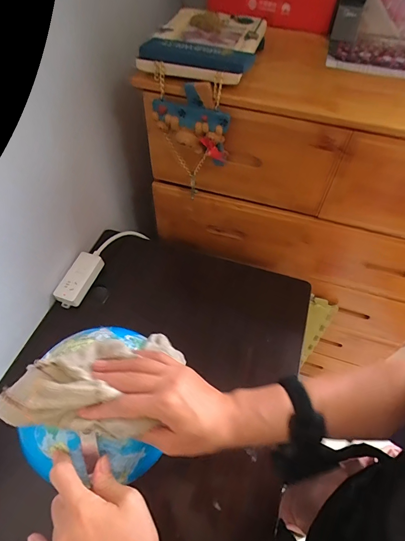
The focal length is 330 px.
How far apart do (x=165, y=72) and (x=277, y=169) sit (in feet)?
0.877

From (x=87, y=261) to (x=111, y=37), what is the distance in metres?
0.457

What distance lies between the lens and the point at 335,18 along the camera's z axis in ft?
2.038

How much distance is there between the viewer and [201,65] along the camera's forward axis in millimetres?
542

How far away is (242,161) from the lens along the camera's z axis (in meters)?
0.647

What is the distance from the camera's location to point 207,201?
752 mm

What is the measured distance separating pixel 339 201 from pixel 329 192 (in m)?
0.028

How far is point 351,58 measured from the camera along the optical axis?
0.653 m

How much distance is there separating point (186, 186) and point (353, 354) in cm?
82.5

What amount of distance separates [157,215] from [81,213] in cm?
18.4

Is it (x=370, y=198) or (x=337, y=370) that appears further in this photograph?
(x=337, y=370)

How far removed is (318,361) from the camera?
1.228m

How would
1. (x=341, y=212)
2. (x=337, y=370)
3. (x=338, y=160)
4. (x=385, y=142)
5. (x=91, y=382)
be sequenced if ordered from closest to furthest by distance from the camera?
1. (x=91, y=382)
2. (x=385, y=142)
3. (x=338, y=160)
4. (x=341, y=212)
5. (x=337, y=370)

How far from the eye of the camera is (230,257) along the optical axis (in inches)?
35.15

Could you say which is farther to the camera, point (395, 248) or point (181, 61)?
point (395, 248)

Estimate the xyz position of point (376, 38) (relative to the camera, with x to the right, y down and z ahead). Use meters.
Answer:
(0.358, -0.476, 0.666)

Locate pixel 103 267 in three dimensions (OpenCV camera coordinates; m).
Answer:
(-0.227, -0.007, 0.759)

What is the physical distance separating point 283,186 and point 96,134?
0.449 meters

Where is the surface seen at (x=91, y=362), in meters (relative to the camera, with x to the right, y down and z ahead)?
(-0.122, 0.101, 0.364)

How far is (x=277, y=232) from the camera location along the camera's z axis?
30.11 inches

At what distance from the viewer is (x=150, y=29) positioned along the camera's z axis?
61.6 cm

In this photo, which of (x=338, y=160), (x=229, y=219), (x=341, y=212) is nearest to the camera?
(x=338, y=160)

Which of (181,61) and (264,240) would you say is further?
(264,240)
